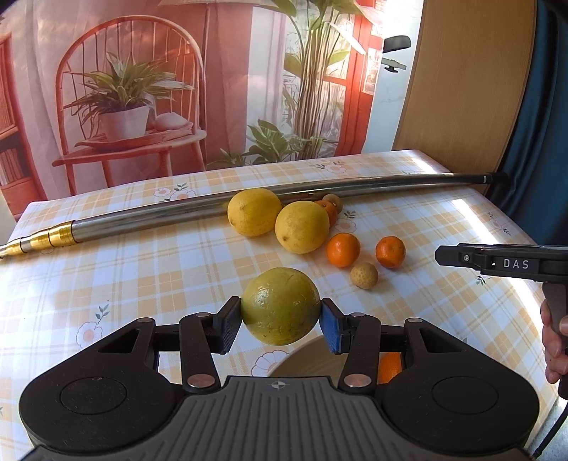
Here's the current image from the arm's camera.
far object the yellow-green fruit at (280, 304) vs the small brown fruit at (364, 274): the small brown fruit
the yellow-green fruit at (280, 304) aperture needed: 4.1 cm
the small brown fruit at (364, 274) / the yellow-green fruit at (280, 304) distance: 15.3 cm
